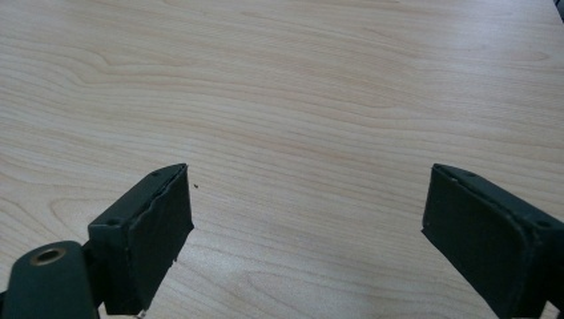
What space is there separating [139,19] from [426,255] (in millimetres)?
307

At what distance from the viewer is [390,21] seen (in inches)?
10.08

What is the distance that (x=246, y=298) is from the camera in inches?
4.90

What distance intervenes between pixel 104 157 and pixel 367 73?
18.6 cm

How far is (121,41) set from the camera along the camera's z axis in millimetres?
252

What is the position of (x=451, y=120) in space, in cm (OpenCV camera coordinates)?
(10.8, -2.5, 18.3)

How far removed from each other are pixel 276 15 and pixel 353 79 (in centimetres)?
11.2

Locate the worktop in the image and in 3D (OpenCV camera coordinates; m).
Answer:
(299,87), at (0.013, -0.052, 0.207)

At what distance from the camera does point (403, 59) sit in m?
0.223

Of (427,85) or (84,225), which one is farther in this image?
(427,85)

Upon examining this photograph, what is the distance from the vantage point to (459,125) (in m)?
0.180

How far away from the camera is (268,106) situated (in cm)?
19.6

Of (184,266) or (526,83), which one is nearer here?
(184,266)

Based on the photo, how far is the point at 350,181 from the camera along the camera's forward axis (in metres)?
0.158

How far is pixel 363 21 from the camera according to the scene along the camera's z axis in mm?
258

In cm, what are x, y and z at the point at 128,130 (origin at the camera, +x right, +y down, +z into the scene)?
(-10.0, -1.8, 18.7)

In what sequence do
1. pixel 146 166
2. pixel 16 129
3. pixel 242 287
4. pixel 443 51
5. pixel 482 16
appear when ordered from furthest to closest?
pixel 482 16 > pixel 443 51 > pixel 16 129 > pixel 146 166 > pixel 242 287

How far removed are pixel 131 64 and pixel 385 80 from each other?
0.198 metres
